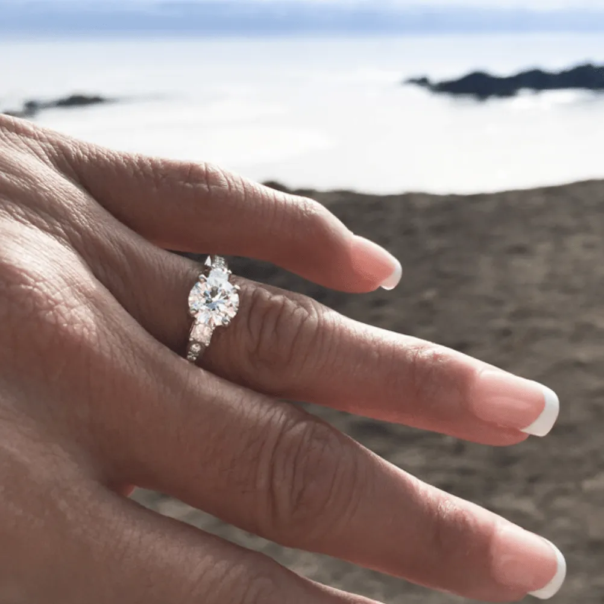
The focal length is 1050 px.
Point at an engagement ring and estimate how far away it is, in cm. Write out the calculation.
Pixel: (211, 304)
Edges: (194, 362), (223, 258)
Size in pixels = √((223 − 194)² + (362 − 258)²) = 108 px
Real size ≈ 1.8 cm
Distance = focal length × real size ÷ size in pixels = 1050 × 1.8 ÷ 108 = 17.5 cm
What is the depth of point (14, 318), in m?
0.158
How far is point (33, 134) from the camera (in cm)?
18.3
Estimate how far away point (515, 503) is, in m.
0.212
